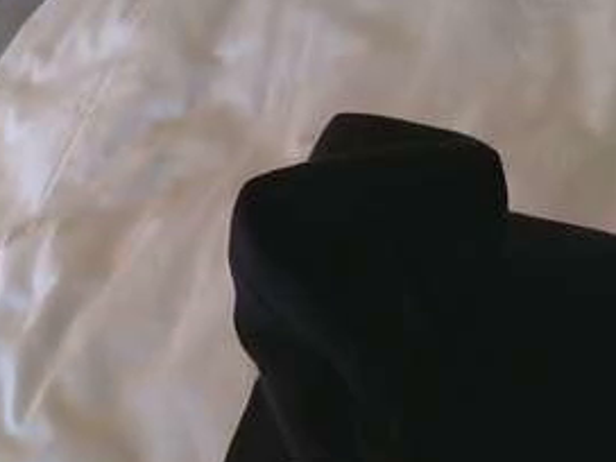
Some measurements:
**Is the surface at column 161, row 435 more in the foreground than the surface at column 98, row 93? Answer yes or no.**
Yes.

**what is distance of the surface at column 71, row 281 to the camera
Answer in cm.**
50.8

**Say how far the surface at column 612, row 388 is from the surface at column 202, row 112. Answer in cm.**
38.7

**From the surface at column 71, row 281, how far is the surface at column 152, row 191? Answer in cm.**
7.4

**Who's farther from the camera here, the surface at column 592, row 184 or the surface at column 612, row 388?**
surface at column 592, row 184

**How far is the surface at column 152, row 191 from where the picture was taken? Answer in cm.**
53.7

